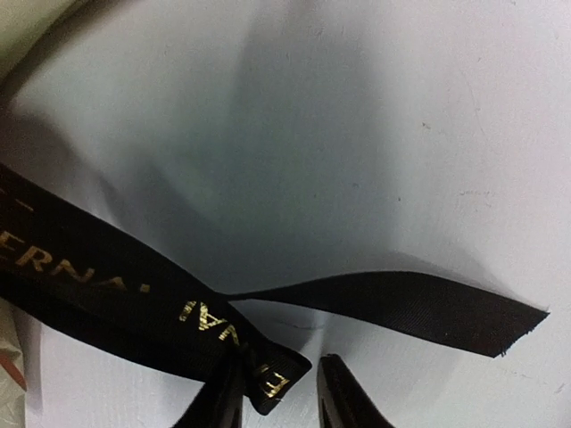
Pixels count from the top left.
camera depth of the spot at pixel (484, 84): 8 centimeters.
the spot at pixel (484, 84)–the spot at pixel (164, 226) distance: 12 centimeters.
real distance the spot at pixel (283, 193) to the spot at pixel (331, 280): 3 centimeters.
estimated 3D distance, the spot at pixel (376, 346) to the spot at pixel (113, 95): 12 centimeters.
